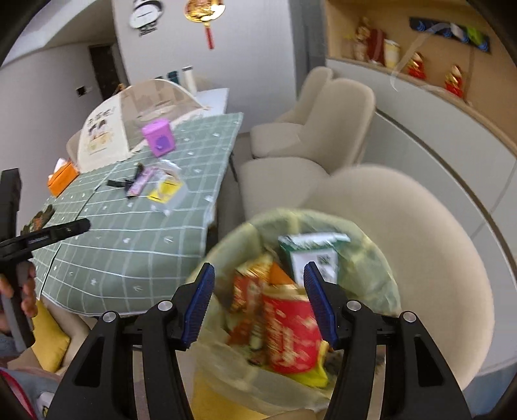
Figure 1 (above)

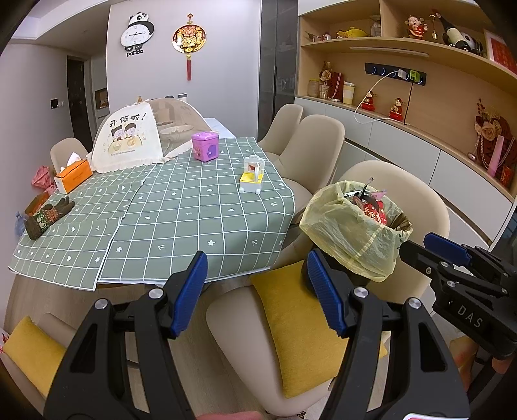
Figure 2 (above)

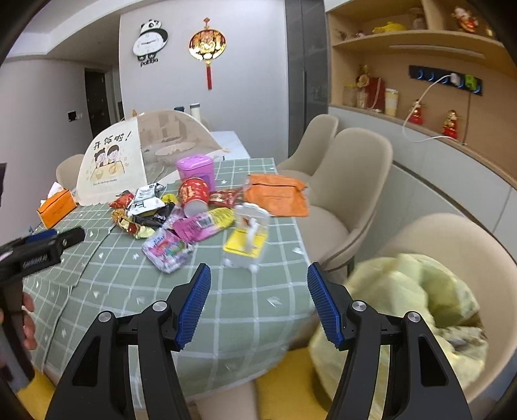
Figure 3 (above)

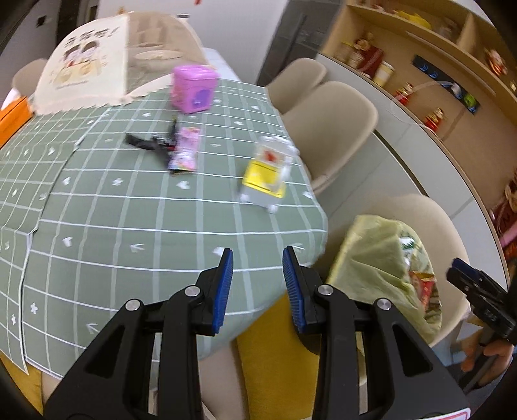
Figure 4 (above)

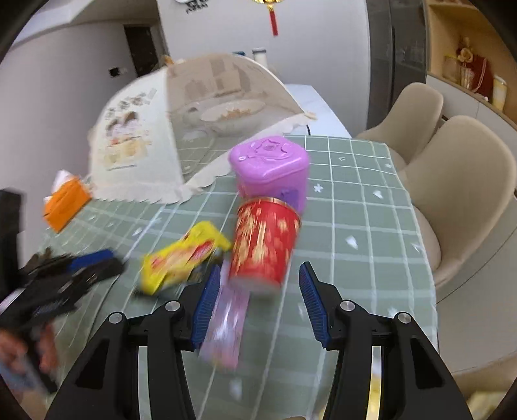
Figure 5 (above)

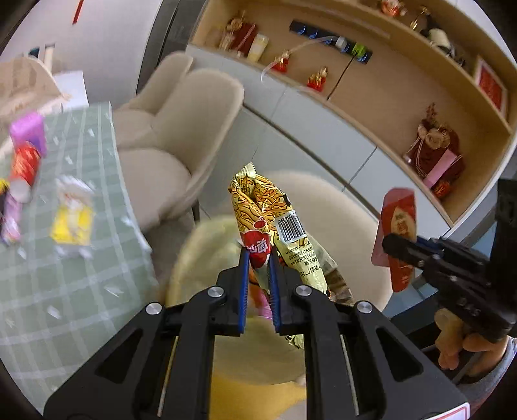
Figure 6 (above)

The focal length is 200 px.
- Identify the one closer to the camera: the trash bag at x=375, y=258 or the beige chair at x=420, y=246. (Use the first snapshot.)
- The beige chair
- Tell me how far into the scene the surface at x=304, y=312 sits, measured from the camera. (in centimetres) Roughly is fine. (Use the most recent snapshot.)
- 7 cm
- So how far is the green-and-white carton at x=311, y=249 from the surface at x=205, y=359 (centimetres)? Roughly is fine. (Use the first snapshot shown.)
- 17 cm
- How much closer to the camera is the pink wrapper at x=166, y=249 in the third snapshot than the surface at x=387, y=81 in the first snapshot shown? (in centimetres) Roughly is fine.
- 21 cm
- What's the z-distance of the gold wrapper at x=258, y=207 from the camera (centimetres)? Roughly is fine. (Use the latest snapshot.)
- 14 cm
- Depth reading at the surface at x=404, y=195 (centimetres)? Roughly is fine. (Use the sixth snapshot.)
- 13 cm
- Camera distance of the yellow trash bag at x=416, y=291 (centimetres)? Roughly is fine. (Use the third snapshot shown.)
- 17 cm
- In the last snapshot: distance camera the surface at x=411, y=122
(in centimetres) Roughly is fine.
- 64 cm
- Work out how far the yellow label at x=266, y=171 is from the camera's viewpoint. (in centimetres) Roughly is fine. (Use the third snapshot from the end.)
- 28 cm
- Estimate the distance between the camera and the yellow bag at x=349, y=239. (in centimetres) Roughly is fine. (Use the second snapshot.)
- 34 cm
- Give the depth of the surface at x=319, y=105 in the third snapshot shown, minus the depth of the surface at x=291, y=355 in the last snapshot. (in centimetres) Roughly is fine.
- 119 cm
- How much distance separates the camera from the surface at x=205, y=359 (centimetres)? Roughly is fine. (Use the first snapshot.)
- 13 cm
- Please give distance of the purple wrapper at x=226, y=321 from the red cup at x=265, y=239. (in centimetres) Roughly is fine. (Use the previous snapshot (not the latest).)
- 9 cm
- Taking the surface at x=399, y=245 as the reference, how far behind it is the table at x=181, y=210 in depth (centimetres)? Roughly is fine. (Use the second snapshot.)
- 13 cm
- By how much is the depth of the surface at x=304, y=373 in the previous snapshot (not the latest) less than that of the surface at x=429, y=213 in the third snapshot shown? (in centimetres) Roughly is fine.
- 46 cm
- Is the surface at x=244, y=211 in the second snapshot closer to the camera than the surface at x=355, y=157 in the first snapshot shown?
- Yes
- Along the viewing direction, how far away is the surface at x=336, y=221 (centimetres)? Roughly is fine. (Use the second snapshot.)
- 36 cm
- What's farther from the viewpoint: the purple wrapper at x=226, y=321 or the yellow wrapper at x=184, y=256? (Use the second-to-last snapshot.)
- The yellow wrapper
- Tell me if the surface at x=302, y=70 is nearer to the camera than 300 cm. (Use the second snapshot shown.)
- Yes
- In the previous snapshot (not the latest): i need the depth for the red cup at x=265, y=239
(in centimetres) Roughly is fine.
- 18 cm
